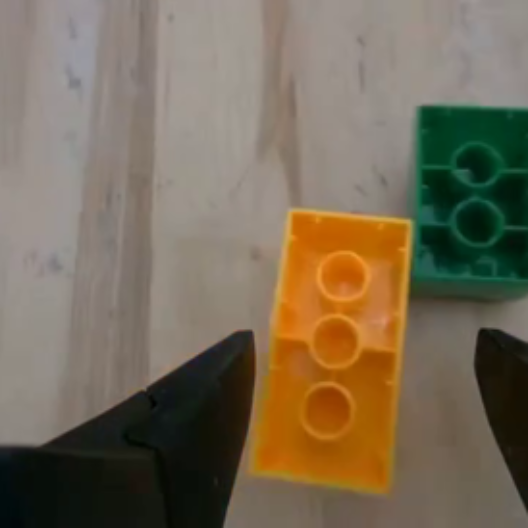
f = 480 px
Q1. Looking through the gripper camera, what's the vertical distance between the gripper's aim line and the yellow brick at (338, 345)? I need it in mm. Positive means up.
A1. 3

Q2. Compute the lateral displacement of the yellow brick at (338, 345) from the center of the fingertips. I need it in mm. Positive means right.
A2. -6

